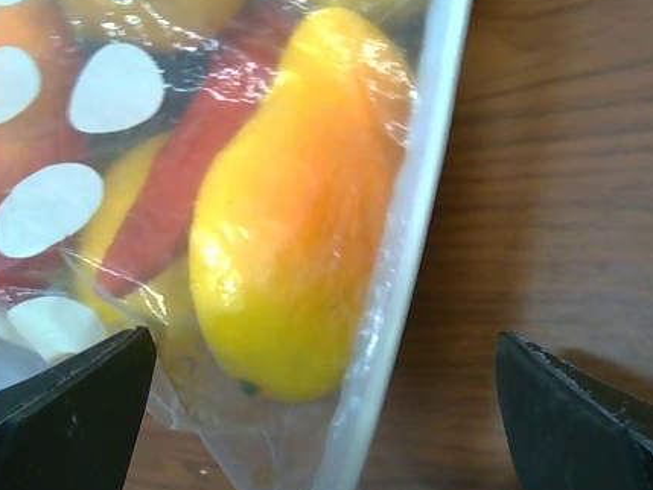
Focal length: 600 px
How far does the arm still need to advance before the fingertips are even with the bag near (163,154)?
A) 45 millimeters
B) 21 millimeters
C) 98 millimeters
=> A
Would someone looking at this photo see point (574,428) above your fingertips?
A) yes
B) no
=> B
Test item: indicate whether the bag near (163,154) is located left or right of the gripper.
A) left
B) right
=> A
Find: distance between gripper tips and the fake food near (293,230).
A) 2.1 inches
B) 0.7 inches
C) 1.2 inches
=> C
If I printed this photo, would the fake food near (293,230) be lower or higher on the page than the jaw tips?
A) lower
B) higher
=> B
